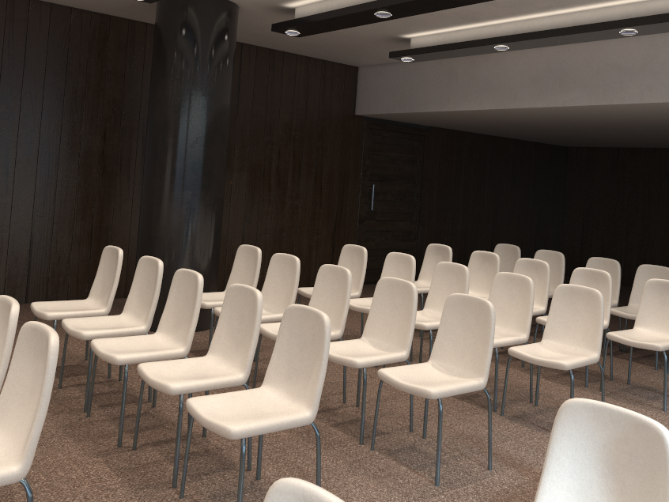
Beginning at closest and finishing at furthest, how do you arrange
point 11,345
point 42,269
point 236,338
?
point 11,345
point 236,338
point 42,269

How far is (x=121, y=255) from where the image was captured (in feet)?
16.7

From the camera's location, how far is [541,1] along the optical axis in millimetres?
5661

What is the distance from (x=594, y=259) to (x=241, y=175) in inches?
168

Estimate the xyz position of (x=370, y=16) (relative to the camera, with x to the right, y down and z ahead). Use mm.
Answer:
(306, -1986, 5678)

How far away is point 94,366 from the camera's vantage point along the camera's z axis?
14.0 ft

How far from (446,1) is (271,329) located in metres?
2.73

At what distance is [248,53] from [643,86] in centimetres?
464

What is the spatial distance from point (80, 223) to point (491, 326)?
5161 millimetres

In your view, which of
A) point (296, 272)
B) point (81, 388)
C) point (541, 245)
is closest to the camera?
point (81, 388)

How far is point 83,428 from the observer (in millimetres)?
4127

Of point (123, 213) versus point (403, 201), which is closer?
point (123, 213)

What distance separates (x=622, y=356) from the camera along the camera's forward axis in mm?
6922

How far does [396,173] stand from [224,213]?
3039 mm

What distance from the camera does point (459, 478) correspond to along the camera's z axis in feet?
12.6

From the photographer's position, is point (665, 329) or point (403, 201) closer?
point (665, 329)

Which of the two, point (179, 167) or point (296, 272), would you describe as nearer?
point (296, 272)

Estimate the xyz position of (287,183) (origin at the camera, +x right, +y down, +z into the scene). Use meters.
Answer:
(-0.63, -0.91, 9.21)

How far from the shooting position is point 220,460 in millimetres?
3831

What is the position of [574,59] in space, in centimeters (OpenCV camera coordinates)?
(253, -200, 709)

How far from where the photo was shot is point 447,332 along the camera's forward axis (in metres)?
4.23

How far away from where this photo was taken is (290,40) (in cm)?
814

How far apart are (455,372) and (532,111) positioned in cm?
472
